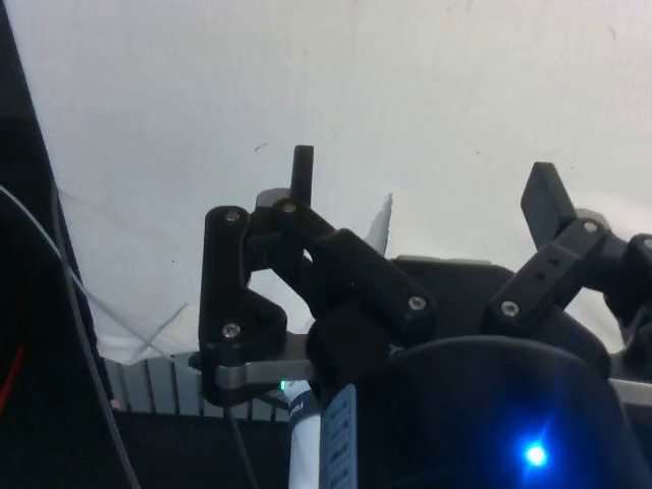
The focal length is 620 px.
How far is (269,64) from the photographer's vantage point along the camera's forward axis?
1.901 feet

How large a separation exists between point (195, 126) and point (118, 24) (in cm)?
11.7

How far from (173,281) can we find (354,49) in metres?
0.391

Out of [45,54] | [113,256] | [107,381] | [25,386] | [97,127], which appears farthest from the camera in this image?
[25,386]

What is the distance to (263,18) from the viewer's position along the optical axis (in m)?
0.548

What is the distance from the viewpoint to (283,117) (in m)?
0.619

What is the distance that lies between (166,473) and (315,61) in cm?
73.8

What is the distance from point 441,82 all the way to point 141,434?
30.60 inches

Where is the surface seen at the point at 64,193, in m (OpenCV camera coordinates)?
(-0.295, -0.070, 0.699)

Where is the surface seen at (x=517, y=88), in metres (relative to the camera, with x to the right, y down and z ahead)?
(0.178, -0.157, 0.587)

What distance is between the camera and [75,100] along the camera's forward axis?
0.614m

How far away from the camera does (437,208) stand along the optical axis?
2.285 ft

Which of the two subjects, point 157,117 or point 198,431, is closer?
point 157,117

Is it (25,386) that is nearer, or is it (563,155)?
(563,155)

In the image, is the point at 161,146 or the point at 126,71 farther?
the point at 161,146

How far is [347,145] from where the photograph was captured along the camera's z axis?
639 mm

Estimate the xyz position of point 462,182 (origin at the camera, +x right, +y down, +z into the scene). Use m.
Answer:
(0.145, -0.078, 0.670)

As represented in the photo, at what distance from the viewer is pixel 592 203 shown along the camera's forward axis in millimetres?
684

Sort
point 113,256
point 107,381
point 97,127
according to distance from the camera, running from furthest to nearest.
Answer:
point 107,381, point 113,256, point 97,127

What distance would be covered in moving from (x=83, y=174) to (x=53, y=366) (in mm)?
541

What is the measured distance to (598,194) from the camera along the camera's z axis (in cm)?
67.5

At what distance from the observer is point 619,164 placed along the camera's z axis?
0.646 meters

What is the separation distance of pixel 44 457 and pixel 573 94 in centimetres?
95.5
